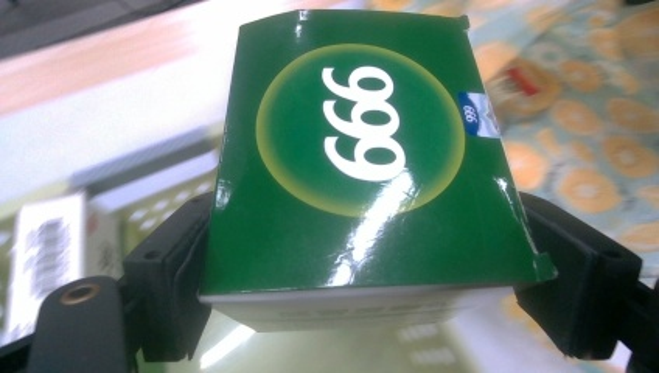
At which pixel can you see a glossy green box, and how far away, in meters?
(366, 156), 0.077 meters

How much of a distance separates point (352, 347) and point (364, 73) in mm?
200

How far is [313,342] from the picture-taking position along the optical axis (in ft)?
0.756

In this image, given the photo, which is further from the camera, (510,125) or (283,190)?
(510,125)

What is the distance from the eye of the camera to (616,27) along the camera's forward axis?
407mm

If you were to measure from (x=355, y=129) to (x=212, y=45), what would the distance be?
35.2 cm

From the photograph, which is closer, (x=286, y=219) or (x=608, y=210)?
(x=286, y=219)

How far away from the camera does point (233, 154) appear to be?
78 millimetres

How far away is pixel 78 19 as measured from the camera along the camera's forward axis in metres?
1.247

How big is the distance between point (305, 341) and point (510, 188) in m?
0.196

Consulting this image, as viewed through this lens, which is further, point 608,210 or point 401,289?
point 608,210

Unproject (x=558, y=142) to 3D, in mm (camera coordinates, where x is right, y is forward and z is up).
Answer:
(221, 323, 43)

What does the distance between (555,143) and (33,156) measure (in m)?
0.466

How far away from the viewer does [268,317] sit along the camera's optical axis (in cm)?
8.5

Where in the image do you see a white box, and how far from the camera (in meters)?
(47,240), 0.160 meters

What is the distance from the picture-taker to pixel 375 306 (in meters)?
0.078

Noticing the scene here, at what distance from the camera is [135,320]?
0.063m

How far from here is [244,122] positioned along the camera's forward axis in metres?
0.081

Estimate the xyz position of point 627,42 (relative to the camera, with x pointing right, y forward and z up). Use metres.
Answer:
(0.350, 0.395, 0.170)
